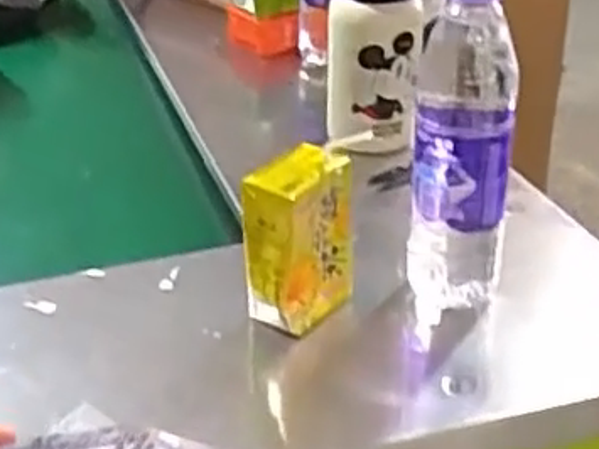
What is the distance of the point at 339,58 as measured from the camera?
34.17 inches

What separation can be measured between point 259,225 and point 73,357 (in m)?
0.15

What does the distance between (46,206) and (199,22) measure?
18.93 inches

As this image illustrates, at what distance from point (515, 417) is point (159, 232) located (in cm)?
36.6

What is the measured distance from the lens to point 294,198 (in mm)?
599

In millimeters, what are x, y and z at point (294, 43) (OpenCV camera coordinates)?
(-6, -198, 1087)

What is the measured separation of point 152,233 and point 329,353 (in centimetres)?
25.7

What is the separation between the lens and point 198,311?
0.69 meters

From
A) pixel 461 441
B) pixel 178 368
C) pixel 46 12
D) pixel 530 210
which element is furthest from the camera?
pixel 46 12

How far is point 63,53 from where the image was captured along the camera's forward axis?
47.54 inches

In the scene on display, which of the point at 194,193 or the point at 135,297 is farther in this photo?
the point at 194,193

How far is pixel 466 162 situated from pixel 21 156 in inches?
19.54

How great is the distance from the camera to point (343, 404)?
61.4 centimetres

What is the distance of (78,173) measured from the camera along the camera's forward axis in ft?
3.05

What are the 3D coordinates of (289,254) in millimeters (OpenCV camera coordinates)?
(-6, 18, 618)

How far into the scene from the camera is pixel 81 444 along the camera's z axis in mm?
423

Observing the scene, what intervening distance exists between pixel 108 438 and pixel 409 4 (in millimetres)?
525

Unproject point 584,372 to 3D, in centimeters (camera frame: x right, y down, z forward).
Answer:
(18.2, 9.4, 63.2)

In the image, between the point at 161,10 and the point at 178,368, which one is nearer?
the point at 178,368

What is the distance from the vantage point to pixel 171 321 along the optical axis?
686 mm

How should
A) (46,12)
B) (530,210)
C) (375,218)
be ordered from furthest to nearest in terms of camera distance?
(46,12), (375,218), (530,210)

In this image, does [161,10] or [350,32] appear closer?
[350,32]

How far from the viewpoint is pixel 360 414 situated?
603 millimetres
